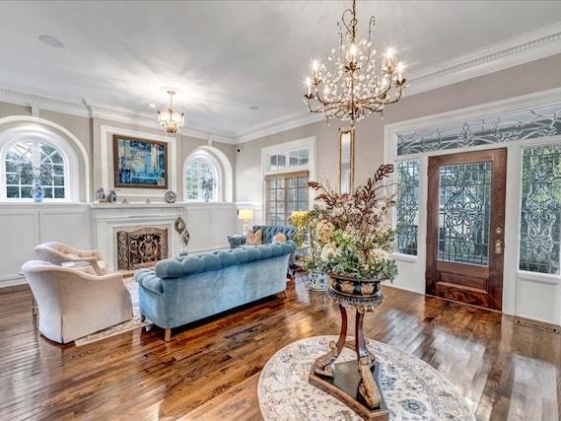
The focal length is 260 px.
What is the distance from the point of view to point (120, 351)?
257cm

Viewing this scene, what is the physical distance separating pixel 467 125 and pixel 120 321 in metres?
5.18

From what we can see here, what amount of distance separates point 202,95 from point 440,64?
3.80 m

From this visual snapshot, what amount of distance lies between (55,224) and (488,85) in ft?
23.8

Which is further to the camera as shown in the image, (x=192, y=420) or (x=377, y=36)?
(x=377, y=36)

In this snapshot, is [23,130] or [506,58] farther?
[23,130]

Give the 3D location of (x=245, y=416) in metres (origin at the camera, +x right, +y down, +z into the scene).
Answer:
(-0.24, 1.40, 1.78)

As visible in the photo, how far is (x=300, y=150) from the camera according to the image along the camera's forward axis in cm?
601

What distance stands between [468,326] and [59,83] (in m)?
6.84

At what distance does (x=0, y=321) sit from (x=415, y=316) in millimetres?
5091

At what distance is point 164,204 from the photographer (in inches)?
239

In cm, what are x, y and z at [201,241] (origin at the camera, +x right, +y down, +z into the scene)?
(-208, 80, 695)

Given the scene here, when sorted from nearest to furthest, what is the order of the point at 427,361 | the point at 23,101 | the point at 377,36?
1. the point at 427,361
2. the point at 377,36
3. the point at 23,101

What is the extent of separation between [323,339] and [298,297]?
4.34ft

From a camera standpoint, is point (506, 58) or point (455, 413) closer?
point (455, 413)

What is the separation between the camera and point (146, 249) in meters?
5.91

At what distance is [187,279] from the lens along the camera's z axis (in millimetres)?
2840

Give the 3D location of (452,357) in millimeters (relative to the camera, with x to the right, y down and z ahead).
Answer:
(1602, 1371, 2428)

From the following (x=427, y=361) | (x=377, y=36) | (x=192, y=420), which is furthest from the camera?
(x=377, y=36)

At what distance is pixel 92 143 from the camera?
17.5 feet

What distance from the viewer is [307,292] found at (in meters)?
4.28

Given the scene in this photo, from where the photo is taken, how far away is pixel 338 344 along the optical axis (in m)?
2.13

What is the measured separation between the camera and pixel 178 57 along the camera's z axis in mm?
3504
